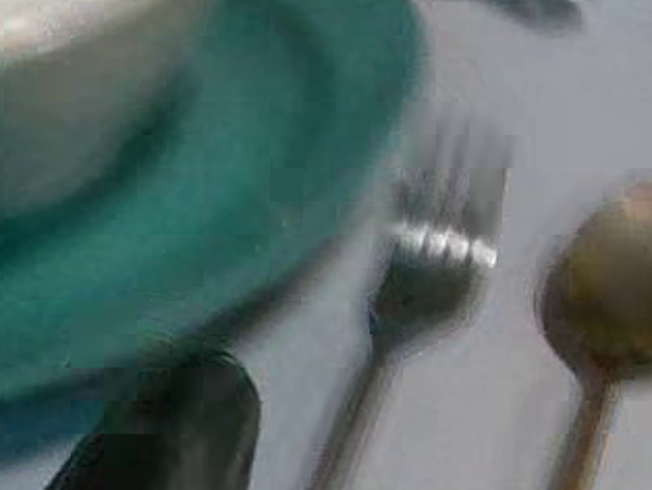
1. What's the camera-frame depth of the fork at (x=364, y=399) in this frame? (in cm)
Approx. 15.8 cm
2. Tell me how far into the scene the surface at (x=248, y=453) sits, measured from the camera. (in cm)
Approx. 10.0 cm
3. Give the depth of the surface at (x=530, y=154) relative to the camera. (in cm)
Approx. 20.9 cm
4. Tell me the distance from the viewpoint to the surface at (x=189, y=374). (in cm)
Approx. 9.3 cm
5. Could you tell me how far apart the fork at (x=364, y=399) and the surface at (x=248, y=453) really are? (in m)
Approx. 0.061 m
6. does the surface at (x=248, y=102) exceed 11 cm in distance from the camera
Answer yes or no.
Yes
